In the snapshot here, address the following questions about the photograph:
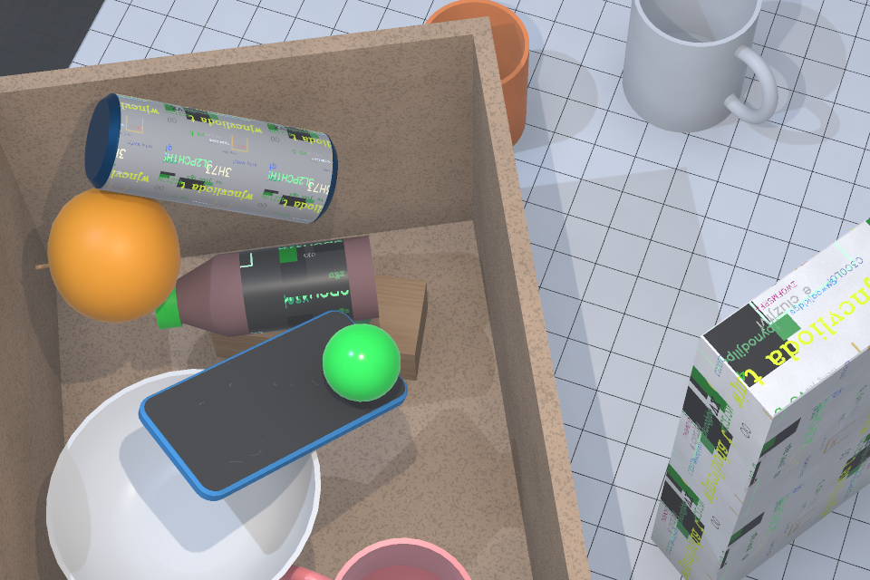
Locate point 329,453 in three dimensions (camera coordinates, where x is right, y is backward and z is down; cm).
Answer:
(-6.6, -120.8, 10.3)

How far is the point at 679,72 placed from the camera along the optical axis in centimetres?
125.1

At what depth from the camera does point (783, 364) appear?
0.916 m

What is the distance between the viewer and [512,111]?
127.0 cm

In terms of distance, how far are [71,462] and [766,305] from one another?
395 millimetres

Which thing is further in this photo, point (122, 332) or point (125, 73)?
point (122, 332)

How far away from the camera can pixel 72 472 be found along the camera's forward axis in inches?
41.85

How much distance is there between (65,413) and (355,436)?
0.609ft

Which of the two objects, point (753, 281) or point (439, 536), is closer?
point (439, 536)

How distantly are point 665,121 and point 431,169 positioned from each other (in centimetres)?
18.7

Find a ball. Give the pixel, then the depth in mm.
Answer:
(362, 362), 1031 mm

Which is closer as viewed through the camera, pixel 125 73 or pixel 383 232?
pixel 125 73

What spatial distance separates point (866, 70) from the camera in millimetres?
1335

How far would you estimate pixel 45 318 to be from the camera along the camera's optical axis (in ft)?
3.951

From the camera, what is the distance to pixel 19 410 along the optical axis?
106.9cm

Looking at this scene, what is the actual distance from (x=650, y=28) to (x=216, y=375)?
382 millimetres

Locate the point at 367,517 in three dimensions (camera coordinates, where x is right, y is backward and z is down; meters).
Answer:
(-0.042, -1.188, 0.141)

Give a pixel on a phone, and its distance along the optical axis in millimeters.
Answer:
(257, 410), 1038 millimeters

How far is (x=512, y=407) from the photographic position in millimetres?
1153
